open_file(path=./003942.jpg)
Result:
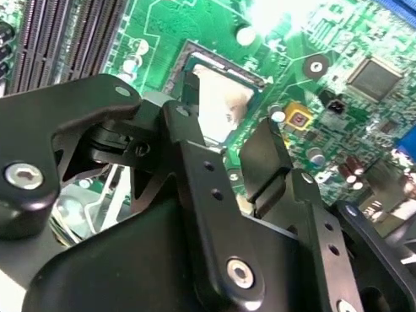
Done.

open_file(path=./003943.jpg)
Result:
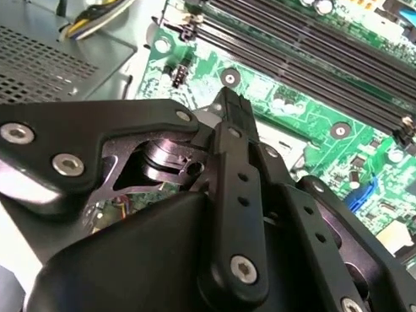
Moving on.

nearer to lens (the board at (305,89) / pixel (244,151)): pixel (244,151)
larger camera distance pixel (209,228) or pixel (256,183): pixel (256,183)
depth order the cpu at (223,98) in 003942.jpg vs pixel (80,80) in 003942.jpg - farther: the cpu at (223,98) in 003942.jpg
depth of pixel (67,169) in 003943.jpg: 7.4 cm
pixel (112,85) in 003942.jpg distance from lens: 10.8 cm
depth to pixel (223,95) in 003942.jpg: 16.0 cm
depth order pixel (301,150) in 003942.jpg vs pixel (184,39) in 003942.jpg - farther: pixel (301,150) in 003942.jpg
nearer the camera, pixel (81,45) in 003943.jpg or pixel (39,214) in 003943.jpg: pixel (39,214) in 003943.jpg
